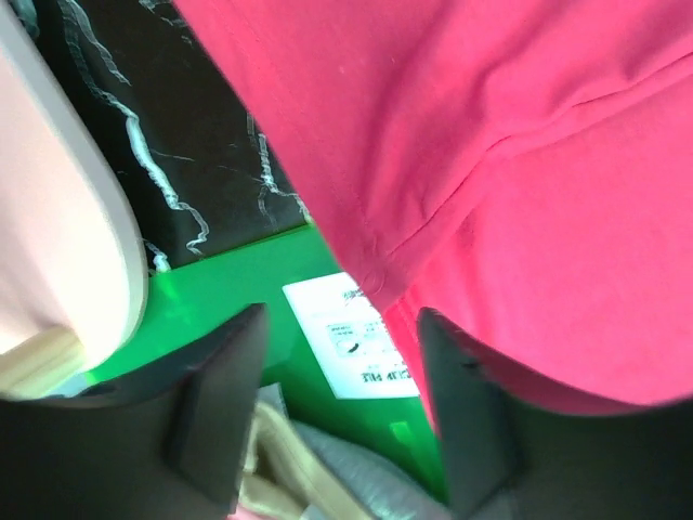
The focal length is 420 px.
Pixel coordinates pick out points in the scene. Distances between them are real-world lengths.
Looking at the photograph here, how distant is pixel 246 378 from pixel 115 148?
16.3 cm

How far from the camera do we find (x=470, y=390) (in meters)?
0.089

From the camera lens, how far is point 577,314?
0.179 meters

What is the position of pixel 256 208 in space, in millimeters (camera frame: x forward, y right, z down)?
(206, -45, -27)

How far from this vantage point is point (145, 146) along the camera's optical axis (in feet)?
0.690

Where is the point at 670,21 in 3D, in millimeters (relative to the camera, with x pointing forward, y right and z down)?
(130, 100, -76)

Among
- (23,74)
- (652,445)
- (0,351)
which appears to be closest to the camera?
(652,445)

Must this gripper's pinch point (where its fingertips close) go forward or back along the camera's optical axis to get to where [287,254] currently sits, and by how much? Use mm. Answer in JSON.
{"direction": "forward", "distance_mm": 53}

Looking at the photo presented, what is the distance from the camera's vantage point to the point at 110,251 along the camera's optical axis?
0.208 metres

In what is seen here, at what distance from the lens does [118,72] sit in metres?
0.199

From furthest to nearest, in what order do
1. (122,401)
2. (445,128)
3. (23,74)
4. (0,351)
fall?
1. (0,351)
2. (23,74)
3. (445,128)
4. (122,401)

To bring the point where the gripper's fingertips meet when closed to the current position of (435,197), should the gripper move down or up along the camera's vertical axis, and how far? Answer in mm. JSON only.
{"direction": "up", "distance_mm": 44}

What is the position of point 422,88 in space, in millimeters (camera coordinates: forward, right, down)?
(156, 28, -65)

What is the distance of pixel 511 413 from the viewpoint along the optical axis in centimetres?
6.7

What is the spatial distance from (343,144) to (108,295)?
14.9cm

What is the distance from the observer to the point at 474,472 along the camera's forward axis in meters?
0.085

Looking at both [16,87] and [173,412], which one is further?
[16,87]

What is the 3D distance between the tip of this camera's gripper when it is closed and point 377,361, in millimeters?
64

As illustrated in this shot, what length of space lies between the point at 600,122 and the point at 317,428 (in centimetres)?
20.0

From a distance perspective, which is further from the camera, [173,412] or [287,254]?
[287,254]

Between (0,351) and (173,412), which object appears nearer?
(173,412)

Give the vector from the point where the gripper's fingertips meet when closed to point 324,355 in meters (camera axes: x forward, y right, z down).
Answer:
(0.067, -0.010, 0.028)

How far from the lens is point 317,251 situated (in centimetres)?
19.5

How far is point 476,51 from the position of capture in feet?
0.482

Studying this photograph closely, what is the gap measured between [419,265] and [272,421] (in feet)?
0.383

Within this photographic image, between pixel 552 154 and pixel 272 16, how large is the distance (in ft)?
0.395

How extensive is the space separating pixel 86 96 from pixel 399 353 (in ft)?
0.655
